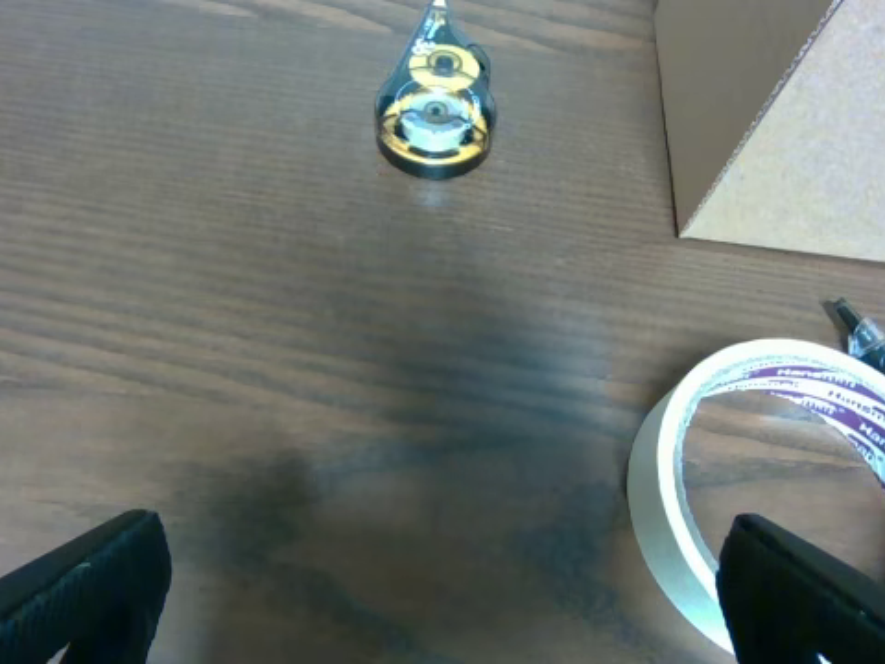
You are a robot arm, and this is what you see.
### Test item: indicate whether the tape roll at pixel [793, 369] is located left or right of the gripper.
Looks like right.

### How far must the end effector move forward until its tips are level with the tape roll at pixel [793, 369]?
8.8 cm from the fingertips.

